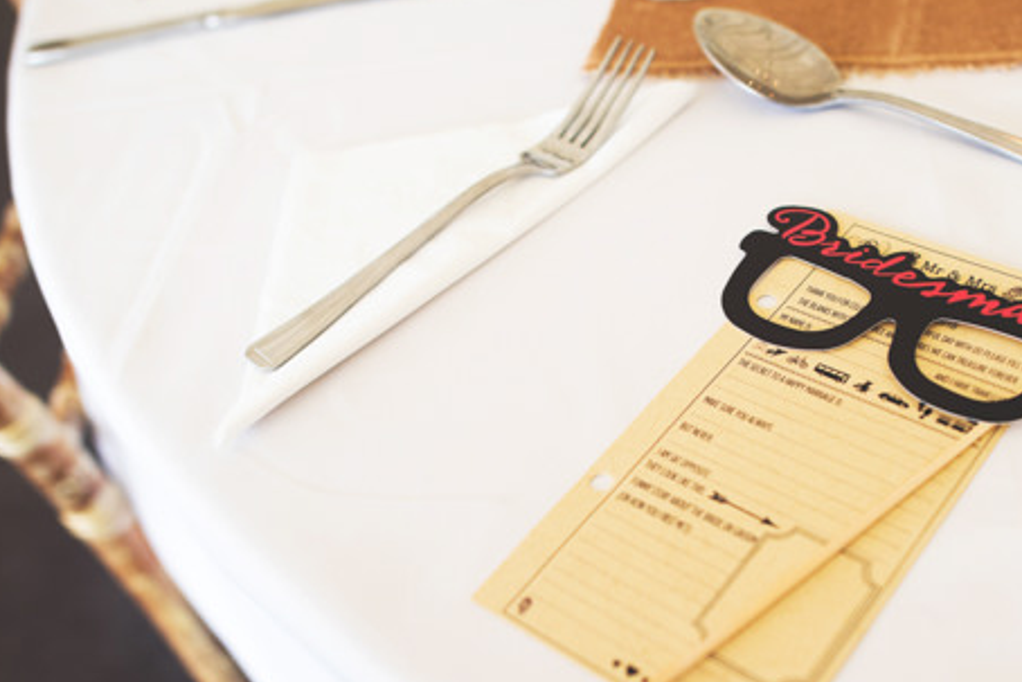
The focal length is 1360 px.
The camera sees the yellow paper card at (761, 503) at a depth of 0.41 metres.
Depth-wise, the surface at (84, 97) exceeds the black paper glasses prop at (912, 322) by 0.18 metres.
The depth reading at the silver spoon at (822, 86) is 0.55 metres.
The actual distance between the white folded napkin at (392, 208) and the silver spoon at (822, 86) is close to 0.18 metres.
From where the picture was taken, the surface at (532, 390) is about 0.45 metres away.
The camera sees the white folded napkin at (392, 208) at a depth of 0.53 metres.
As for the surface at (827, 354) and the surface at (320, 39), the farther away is the surface at (320, 39).
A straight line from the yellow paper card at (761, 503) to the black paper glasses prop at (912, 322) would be 0.08 metres long.
